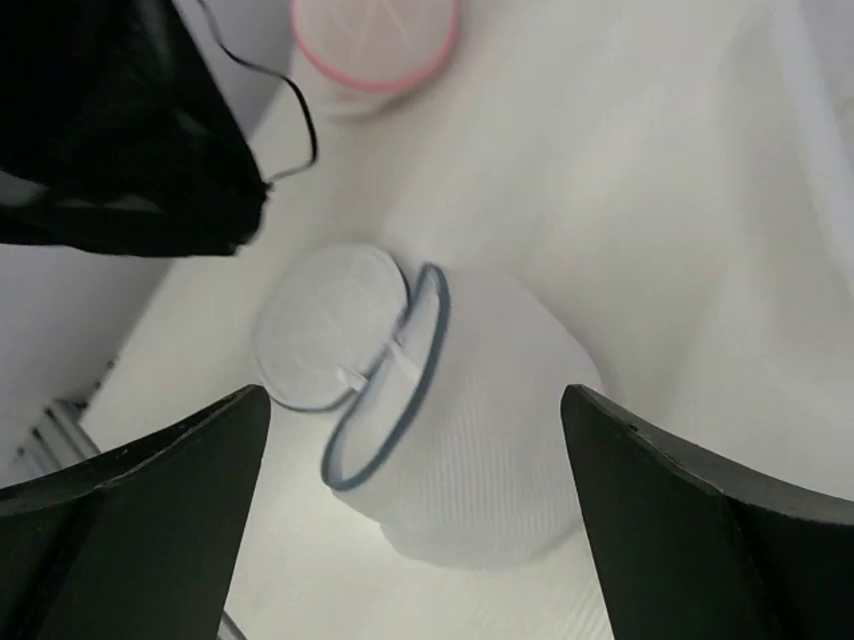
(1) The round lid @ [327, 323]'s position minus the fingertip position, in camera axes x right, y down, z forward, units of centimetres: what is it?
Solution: [-8.8, -2.1, 33.6]
